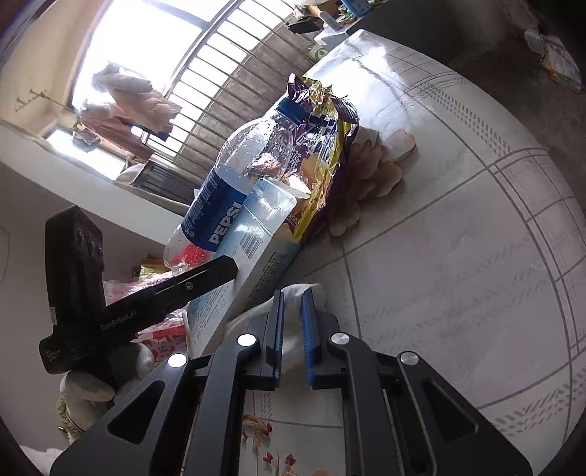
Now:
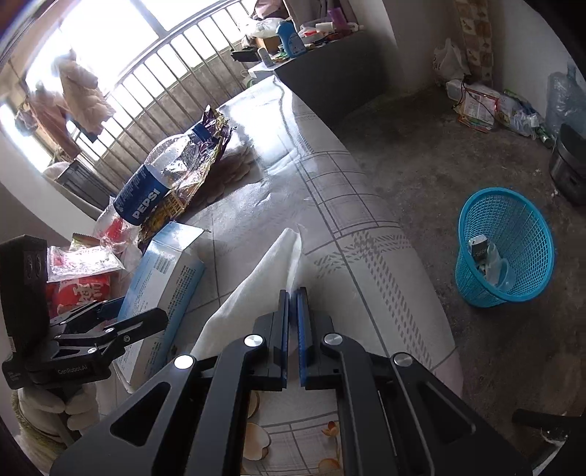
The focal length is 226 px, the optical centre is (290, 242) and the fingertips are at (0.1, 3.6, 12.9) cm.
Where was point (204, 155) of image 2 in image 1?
[306, 145]
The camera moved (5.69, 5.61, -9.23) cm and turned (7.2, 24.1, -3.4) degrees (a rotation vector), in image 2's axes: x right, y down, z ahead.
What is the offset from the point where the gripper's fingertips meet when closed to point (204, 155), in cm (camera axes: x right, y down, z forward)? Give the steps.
In image 1: (306, 145)
Lens distortion: too large to triangulate
Depth ≈ 29.7 cm
Right of the camera ≈ -12.6 cm
Down from the camera ≈ -12.7 cm
Offset = (right, down, depth) − fingertips = (-12.6, -12.7, 29.7) − (0.1, 3.6, 12.9) = (-12.7, -16.3, 16.8) cm
Between the fingers? no
